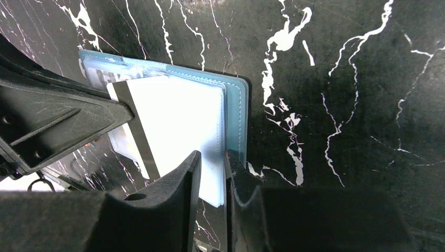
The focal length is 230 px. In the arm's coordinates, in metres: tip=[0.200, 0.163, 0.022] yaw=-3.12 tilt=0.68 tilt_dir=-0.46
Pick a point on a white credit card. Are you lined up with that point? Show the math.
White credit card: pixel (174, 120)
Where the gripper would land if lowered straight down: (213, 153)
Offset right in the image ≈ -0.032 m
Offset up in the image ≈ 0.016 m
Image right, in the arm's axes = (cos(yaw), sin(yaw)) = (cos(-3.12), sin(-3.12)) = (-1.000, -0.022)
Image up, in the arm's axes = (-sin(yaw), cos(yaw)) = (0.022, -1.000)
Move = offset right * image right + offset up * image up = -0.032 * (-1.000, -0.022) + 0.016 * (0.022, -1.000) = (0.032, -0.015) m
New position = tip + move = (0.200, 0.163) + (0.032, -0.015) = (0.232, 0.148) m
Length of the move = sqrt(0.032^2 + (-0.015)^2) = 0.035 m
Lined up (within 0.02 m)? 0.035 >= 0.02, so no
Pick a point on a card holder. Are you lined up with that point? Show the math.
Card holder: pixel (236, 105)
Where the gripper would land if lowered straight down: (213, 153)
Offset right in the image ≈ 0.013 m
Offset up in the image ≈ 0.037 m
Image right, in the arm's axes = (cos(yaw), sin(yaw)) = (cos(-3.12), sin(-3.12)) = (-1.000, -0.022)
Image up, in the arm's axes = (-sin(yaw), cos(yaw)) = (0.022, -1.000)
Move = offset right * image right + offset up * image up = 0.013 * (-1.000, -0.022) + 0.037 * (0.022, -1.000) = (-0.012, -0.037) m
New position = tip + move = (0.200, 0.163) + (-0.012, -0.037) = (0.188, 0.126) m
Length of the move = sqrt((-0.012)^2 + (-0.037)^2) = 0.039 m
Lined up (within 0.02 m)? 0.039 >= 0.02, so no
